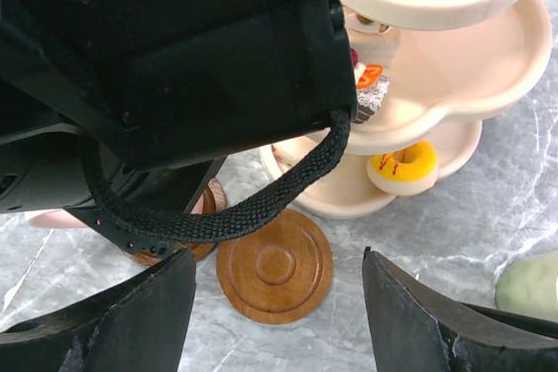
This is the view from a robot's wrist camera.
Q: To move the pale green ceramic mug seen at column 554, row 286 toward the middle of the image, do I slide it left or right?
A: Left
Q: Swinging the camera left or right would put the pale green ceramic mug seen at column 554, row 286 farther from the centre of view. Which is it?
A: Left
